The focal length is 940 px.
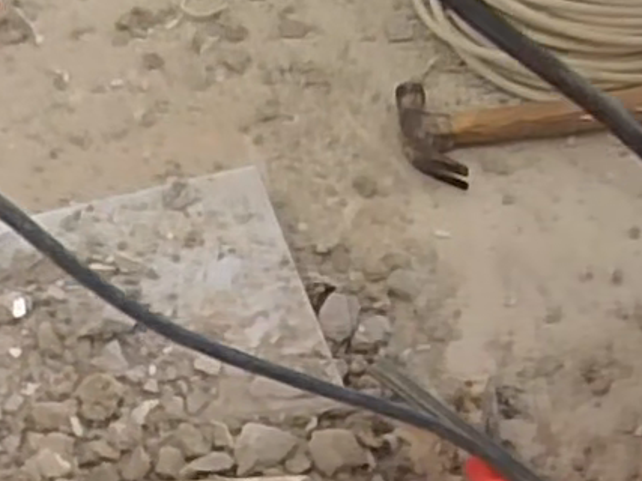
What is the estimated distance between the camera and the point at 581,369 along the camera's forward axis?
0.670 m

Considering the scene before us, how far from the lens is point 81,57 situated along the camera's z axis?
0.924 m

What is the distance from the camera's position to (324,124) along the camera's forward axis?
2.772 ft

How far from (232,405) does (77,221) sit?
209 mm

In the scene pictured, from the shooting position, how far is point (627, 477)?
24.15 inches

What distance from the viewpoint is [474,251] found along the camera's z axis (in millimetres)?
743

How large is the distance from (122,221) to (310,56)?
264 mm

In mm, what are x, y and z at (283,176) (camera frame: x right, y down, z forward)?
(-31, -54, 809)

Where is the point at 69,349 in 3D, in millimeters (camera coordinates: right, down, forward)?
(-171, 75, 662)

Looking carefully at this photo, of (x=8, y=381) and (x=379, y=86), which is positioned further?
(x=379, y=86)

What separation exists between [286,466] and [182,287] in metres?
0.168

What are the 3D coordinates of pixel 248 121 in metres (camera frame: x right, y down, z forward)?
(-0.063, -0.106, 0.853)

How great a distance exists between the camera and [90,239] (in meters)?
0.732

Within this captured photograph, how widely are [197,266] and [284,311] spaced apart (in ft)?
0.263

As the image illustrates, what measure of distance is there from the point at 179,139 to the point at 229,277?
0.193 meters

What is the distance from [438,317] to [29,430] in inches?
11.55

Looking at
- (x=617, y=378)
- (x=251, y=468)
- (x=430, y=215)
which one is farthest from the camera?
(x=430, y=215)

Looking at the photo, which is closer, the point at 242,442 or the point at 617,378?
the point at 242,442

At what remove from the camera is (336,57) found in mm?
900

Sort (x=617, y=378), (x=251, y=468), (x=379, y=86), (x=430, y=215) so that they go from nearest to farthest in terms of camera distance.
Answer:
(x=251, y=468) → (x=617, y=378) → (x=430, y=215) → (x=379, y=86)

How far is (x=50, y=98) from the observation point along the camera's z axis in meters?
0.896

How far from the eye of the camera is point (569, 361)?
67.5cm

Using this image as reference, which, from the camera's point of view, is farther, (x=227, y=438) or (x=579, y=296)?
(x=579, y=296)
